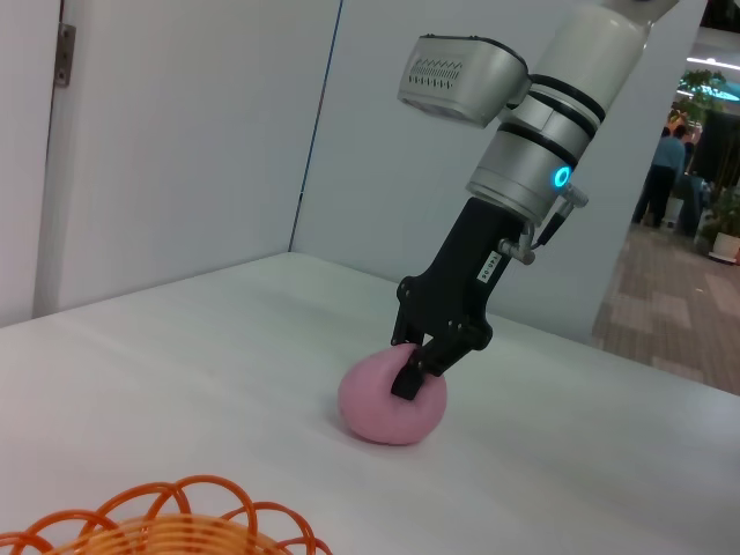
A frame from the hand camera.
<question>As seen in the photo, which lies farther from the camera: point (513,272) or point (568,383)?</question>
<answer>Point (513,272).</answer>
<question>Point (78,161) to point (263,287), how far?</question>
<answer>27.0 cm.</answer>
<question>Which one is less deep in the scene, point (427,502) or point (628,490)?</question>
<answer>Point (427,502).</answer>
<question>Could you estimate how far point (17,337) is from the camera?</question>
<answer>53.5 cm.</answer>
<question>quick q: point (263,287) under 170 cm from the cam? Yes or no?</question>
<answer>Yes.</answer>
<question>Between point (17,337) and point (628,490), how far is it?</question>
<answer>46.4 cm.</answer>
